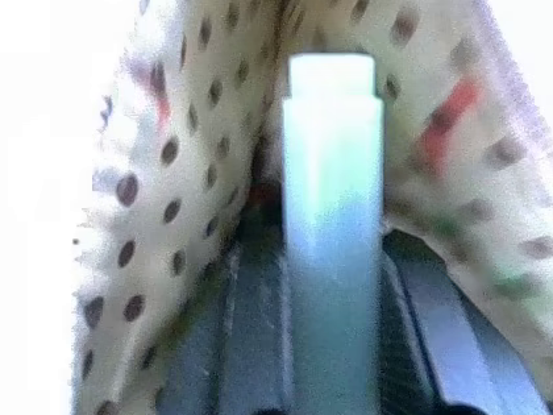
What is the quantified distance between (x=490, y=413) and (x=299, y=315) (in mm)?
28

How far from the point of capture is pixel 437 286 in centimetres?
7.0

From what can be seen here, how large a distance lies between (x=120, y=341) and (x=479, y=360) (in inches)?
1.80

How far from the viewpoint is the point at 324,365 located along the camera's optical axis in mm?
75

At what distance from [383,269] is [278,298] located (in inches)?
0.68

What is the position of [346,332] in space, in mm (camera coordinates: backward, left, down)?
(-75, -10, 18)

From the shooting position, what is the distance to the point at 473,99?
7.4 cm

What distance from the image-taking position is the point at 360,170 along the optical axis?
7.5 cm

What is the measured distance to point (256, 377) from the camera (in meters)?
0.061

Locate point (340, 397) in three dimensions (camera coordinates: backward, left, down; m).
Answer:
(-0.076, -0.009, 0.028)

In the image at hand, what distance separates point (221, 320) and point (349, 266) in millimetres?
20

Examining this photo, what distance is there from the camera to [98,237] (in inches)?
2.64

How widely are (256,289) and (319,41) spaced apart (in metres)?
0.053

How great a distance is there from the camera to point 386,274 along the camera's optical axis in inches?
2.95

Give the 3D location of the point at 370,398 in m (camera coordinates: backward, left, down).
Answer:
(-0.076, -0.014, 0.028)

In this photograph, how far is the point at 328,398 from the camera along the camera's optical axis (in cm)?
7.6

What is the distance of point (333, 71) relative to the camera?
75 millimetres

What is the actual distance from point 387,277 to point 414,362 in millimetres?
15
